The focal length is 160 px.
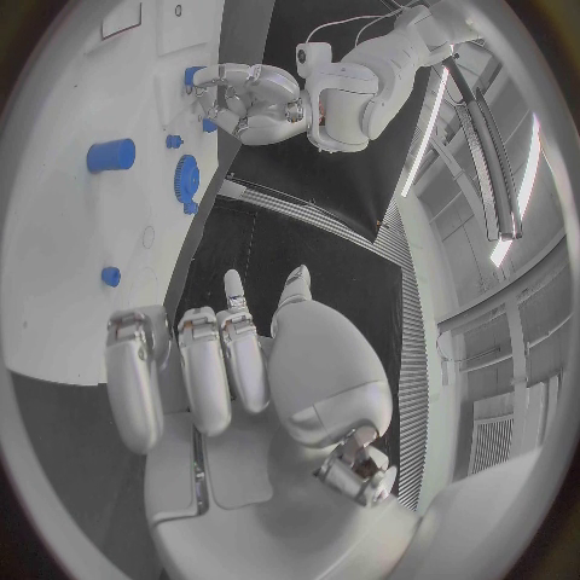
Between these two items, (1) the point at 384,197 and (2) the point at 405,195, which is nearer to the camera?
(1) the point at 384,197

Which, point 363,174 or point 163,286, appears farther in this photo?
point 363,174

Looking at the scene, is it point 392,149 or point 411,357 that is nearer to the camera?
point 392,149

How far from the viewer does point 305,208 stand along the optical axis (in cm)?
93.9

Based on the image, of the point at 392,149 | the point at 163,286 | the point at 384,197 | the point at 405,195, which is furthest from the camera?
the point at 405,195

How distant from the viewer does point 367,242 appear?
99.2cm

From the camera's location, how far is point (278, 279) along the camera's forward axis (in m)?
0.774

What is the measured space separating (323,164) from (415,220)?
137.2cm

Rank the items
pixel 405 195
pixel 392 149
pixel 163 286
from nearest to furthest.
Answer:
1. pixel 163 286
2. pixel 392 149
3. pixel 405 195

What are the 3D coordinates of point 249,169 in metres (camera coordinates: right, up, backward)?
(-0.198, 0.561, -0.844)

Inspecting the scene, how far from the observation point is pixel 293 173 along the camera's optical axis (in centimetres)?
82.3

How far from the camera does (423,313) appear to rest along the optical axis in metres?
1.048

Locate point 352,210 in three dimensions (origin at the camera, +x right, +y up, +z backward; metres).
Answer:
(0.415, 0.381, -0.890)

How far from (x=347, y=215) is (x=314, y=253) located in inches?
12.36

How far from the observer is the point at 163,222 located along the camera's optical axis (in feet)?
0.625

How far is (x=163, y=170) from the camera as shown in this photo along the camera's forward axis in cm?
15.6

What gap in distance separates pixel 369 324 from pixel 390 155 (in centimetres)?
74.2

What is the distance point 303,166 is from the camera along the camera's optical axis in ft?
2.579

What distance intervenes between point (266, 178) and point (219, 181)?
1.764 feet

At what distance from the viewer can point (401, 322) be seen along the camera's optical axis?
0.887 meters

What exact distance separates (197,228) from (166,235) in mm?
147

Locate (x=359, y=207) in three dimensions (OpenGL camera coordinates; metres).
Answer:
(0.453, 0.394, -0.863)

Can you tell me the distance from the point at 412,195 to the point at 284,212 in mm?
1832
